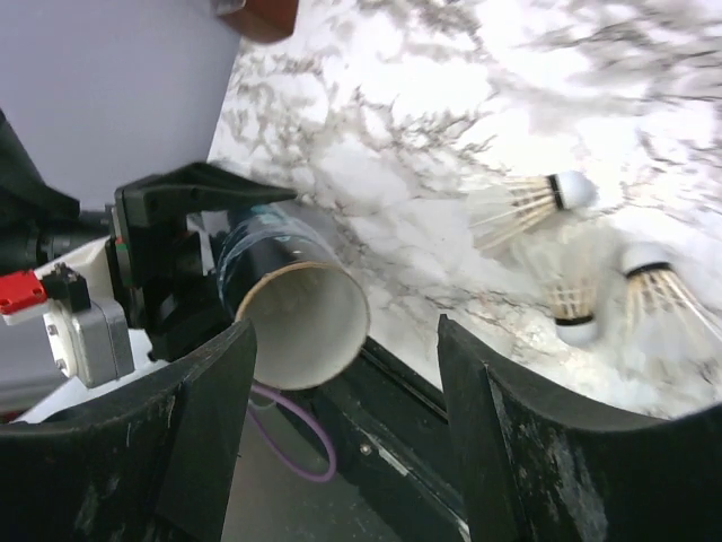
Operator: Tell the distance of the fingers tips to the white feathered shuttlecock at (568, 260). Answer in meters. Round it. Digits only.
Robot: 0.21
